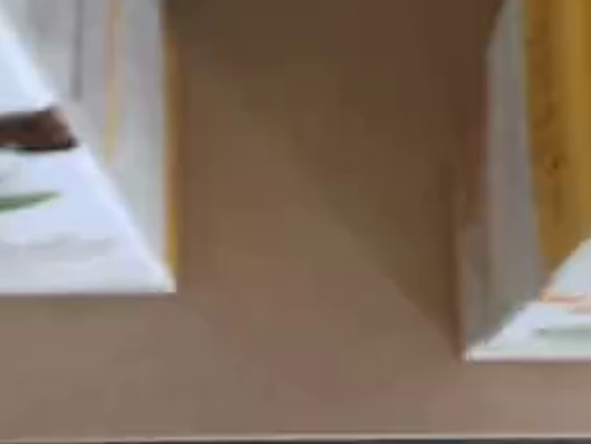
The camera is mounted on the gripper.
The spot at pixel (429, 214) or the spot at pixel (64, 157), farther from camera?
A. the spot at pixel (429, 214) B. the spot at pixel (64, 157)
A
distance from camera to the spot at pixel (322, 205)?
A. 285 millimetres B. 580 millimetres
A
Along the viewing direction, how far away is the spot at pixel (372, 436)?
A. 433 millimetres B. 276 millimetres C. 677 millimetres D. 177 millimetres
B
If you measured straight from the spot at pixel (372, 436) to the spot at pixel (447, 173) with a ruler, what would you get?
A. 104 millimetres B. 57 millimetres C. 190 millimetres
B
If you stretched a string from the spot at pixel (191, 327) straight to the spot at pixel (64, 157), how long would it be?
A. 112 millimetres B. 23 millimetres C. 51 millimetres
A
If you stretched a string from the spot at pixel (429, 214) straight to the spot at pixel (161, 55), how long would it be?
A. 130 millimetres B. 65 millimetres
B
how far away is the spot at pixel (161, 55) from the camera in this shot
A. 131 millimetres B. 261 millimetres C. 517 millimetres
B
